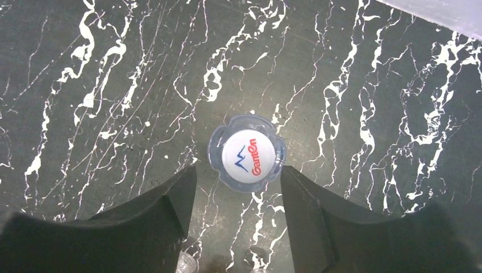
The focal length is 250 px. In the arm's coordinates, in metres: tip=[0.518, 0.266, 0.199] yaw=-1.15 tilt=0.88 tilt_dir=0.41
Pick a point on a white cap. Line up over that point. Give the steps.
White cap: pixel (247, 153)
Going straight down, the gripper lands at: (238, 170)
Offset right in the image: about 0.005 m
Offset up in the image: about 0.010 m
Image right, in the arm's axes = (cos(yaw), sin(yaw)) = (cos(-1.15), sin(-1.15)) = (0.408, -0.913)
Image up, in the arm's axes = (-sin(yaw), cos(yaw)) = (0.913, 0.408)
Move = offset right * image right + offset up * image up = 0.005 * (0.408, -0.913) + 0.010 * (0.913, 0.408) = (0.011, 0.000) m
Goal = tip + move = (0.518, 0.266) + (0.011, 0.000) = (0.529, 0.266) m
Length of the move = sqrt(0.011^2 + 0.000^2) = 0.011 m
Already lined up (within 0.02 m)? 0.011 < 0.02, so yes
